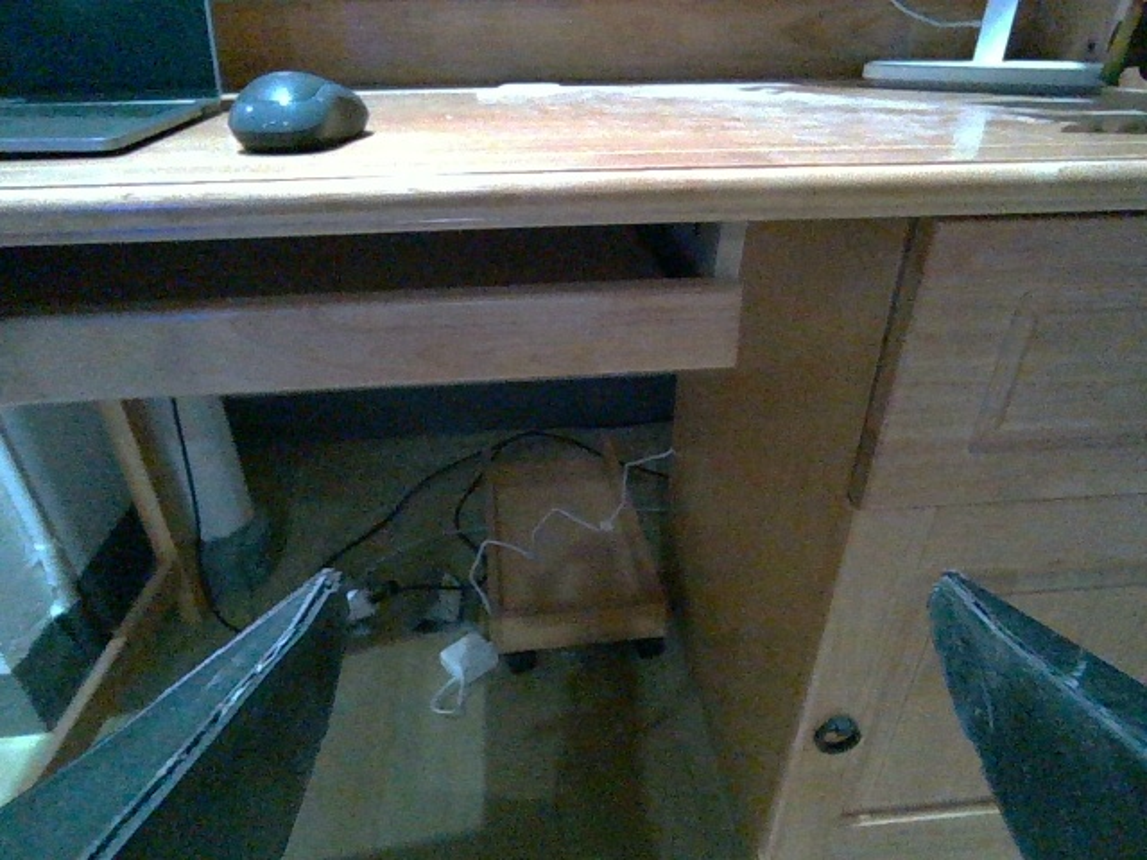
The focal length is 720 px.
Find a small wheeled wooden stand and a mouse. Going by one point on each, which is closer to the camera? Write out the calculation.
Small wheeled wooden stand: pixel (586, 590), depth ≈ 109.0 cm
Mouse: pixel (289, 111), depth ≈ 37.8 cm
Depths: 37.8 < 109.0
Closer to the camera: mouse
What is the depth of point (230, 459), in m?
1.110
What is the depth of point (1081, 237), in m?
0.377
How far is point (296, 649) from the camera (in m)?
0.083
